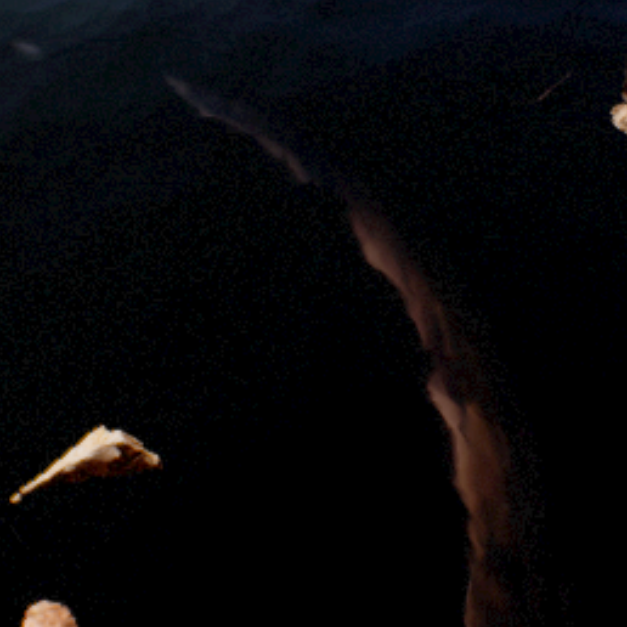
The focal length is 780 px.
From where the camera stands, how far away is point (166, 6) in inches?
1659

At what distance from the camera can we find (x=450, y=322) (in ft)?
96.6

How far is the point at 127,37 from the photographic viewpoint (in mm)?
40335

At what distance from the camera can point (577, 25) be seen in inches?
1606

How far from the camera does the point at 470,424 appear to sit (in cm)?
2703

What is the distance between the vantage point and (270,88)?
37.7m

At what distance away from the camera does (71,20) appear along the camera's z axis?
4133 centimetres

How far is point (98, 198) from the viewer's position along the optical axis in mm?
33544
